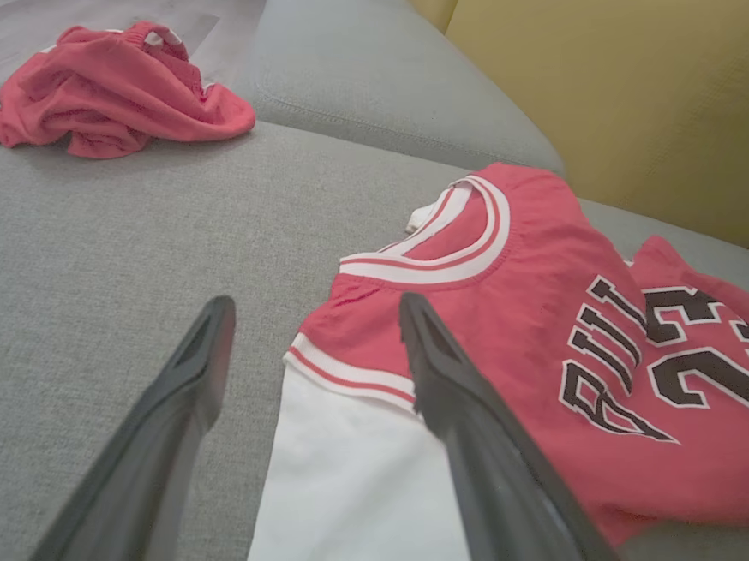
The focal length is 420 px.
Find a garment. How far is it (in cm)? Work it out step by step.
Location: (106, 88)
Edge pixels: (106, 31), (115, 157)
Span in the image = √((115 − 106)² + (157 − 31)²) = 126 px
Real span ≈ 8.0 cm
Depth = focal length × real span ÷ span in the image = 420 × 8.0 ÷ 126 = 26.7 cm
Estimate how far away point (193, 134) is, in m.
0.32
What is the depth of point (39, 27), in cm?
142.8
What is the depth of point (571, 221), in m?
0.26
